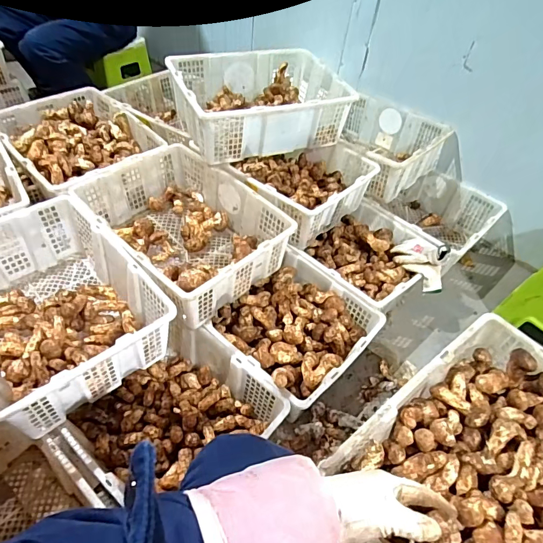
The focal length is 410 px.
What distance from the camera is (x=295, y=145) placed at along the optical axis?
1.239 m

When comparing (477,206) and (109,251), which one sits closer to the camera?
(109,251)

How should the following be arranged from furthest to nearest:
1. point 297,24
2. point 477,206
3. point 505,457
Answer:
1. point 297,24
2. point 477,206
3. point 505,457

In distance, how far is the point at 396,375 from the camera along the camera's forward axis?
112.8 centimetres

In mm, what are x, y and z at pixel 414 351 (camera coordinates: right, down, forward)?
(416, 233, 1190)

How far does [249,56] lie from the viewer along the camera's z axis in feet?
4.333

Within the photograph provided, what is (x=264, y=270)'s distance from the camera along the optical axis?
42.14 inches

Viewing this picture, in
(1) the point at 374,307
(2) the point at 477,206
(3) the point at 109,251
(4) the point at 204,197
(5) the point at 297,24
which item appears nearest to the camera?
(3) the point at 109,251

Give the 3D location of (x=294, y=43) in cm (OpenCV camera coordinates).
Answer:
(10.0, -97.3, 174.2)

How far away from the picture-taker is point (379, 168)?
126.9 cm

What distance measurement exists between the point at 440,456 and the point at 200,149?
0.953m

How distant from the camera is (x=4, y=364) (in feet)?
2.723

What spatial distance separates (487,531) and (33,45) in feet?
6.328

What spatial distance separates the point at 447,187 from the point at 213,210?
2.965 feet

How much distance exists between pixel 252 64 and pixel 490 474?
128.2cm

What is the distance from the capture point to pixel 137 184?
1.193 metres

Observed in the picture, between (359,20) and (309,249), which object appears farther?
(359,20)

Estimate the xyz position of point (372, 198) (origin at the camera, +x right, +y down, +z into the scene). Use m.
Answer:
(0.347, -0.249, 1.399)

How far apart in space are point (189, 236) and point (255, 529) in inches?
34.54

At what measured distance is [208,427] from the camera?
904 millimetres

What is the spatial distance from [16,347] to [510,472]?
3.082ft

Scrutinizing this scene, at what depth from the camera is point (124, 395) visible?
3.216 feet

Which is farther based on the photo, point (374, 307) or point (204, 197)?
point (204, 197)
